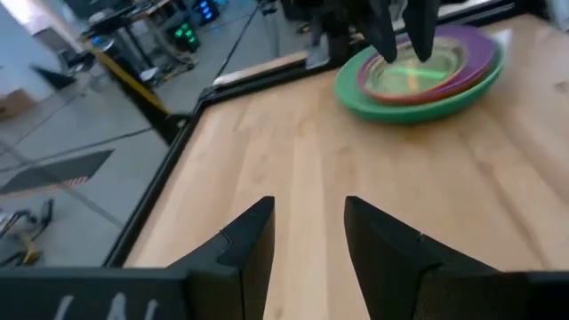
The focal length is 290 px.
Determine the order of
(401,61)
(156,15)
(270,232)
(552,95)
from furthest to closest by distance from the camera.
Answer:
(156,15) > (401,61) > (552,95) > (270,232)

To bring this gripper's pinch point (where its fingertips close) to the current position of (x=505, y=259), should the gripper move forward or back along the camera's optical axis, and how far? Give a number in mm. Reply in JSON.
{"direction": "forward", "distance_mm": 142}

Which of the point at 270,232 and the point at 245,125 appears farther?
the point at 245,125

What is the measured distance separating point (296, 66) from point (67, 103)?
6.052m

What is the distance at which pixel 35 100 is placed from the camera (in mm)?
5421

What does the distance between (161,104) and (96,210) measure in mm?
1412

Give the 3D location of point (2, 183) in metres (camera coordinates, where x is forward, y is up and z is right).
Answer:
(3.285, -0.236, -3.279)

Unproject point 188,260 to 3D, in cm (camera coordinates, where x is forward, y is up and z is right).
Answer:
(6.1, -2.1, -2.1)

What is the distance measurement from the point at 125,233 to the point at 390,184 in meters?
0.394

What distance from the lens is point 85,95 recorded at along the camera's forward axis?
16.823ft

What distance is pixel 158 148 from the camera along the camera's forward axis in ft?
8.734

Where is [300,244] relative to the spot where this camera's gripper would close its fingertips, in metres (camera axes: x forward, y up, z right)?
(0.227, -0.076, 0.005)

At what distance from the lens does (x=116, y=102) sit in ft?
13.694

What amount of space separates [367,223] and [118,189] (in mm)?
2654

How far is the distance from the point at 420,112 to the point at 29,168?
4383mm

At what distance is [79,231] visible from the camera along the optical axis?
208.9 centimetres

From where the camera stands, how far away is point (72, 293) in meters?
0.035

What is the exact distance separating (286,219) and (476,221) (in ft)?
0.684

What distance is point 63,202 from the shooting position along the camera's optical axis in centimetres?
249.2

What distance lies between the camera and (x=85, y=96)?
16.747 feet

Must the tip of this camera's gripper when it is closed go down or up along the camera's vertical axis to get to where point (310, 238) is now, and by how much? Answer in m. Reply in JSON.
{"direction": "down", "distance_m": 0.069}

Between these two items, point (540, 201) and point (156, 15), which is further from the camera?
point (156, 15)

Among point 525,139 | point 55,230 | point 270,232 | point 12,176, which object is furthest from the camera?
point 12,176

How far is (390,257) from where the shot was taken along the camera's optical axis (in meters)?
0.072

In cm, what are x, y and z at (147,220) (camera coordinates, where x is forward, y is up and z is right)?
(46.9, -9.5, -22.9)

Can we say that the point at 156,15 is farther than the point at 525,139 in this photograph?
Yes

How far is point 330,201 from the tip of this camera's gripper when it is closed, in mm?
266
